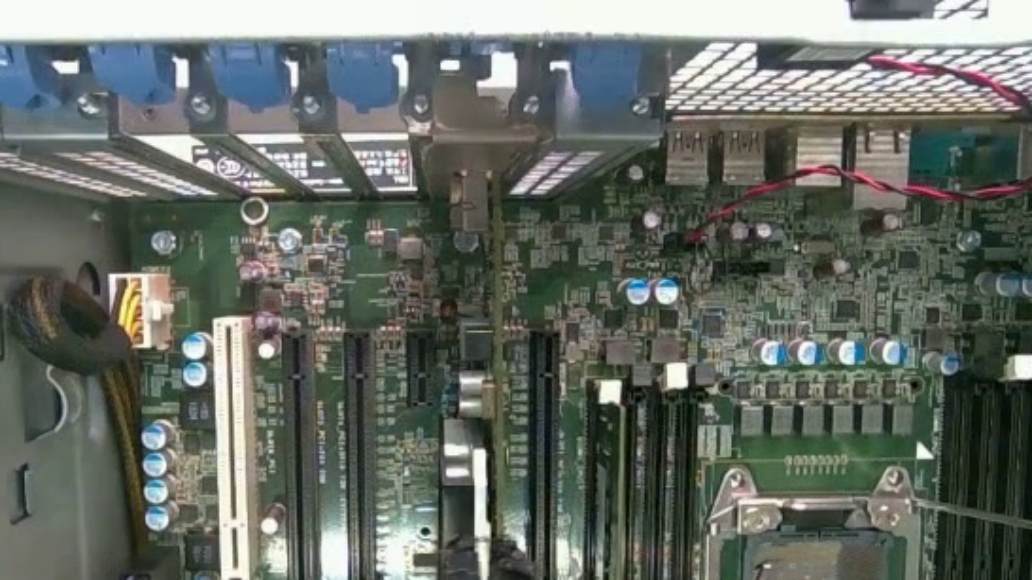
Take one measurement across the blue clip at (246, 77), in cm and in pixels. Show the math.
True size ~ 1.3 cm
Edges: (214, 77), (290, 77)
Size in the image = 290 - 214 = 76 px
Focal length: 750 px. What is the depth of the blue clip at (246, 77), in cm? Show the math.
Distance from the camera = focal length * true size / size in the image = 750 * 1.3 / 76 = 12.8 cm
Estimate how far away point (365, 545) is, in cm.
25.4
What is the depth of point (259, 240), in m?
0.246
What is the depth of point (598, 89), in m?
0.129
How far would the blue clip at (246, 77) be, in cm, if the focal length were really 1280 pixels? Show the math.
Distance from the camera = focal length * true size / size in the image = 1280 * 1.3 / 76 = 21.9 cm
